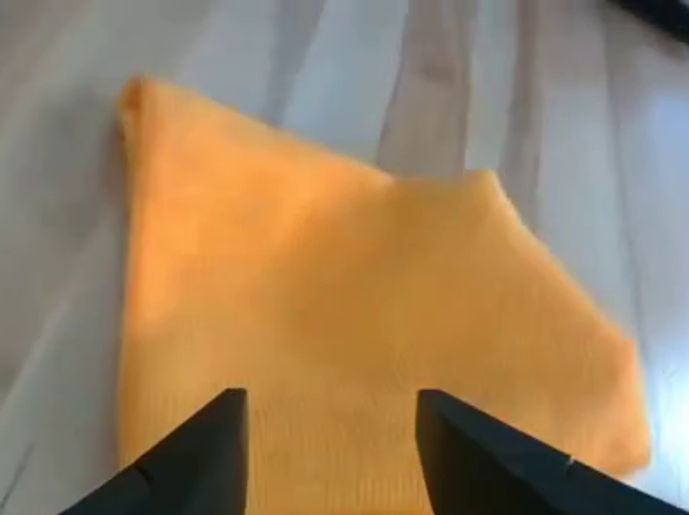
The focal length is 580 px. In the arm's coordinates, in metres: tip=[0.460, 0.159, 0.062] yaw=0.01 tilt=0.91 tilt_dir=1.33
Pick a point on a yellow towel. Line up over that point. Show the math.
Yellow towel: at (340, 288)
Where the gripper would land: (262, 487)
Gap right in the image ~ 0.026 m
Gap up in the image ~ 0.069 m
Image right, in the arm's axes = (cos(yaw), sin(yaw)) = (cos(0.01), sin(0.01)) = (1.000, 0.010)
Image up, in the arm's axes = (-sin(yaw), cos(yaw)) = (-0.010, 1.000)
Move = gap right * image right + gap up * image up = 0.026 * (1.000, 0.010) + 0.069 * (-0.010, 1.000) = (0.025, 0.069) m
New position = tip + move = (0.460, 0.159) + (0.025, 0.069) = (0.485, 0.228) m
Distance to move = sqrt(0.025**2 + 0.069**2) = 0.073 m
Lined up before the move (within 0.02 m)? 0.073 >= 0.02, so no
